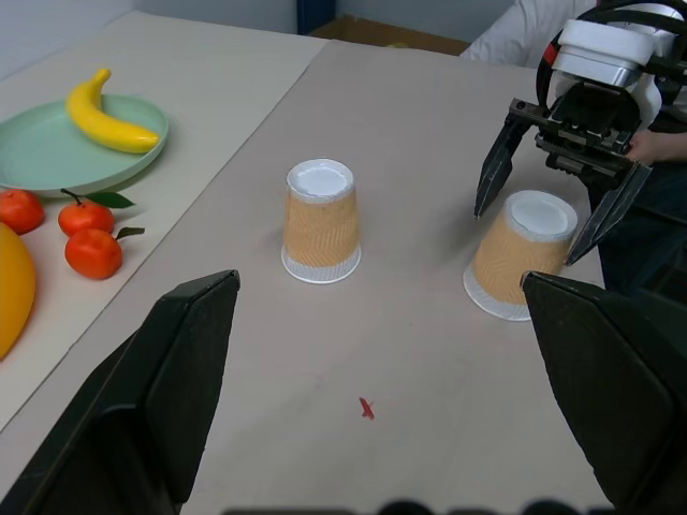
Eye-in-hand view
Is the spot at pixel (284,247) at less than 30 inches from the camera?

Yes

How much distance separates the camera from the spot at pixel (563,379)? Answer in inches. Just the number.

3.3

What is the distance between the camera and the spot at pixel (485,300)? Answer in inches. Just the number.

13.2

Give me the range from the camera to the spot at pixel (361,241). Answer in inches. Just the number.

15.3

Along the viewing direction, how far away is the spot at pixel (414,453)? Answer in inches. Just the number.

10.2

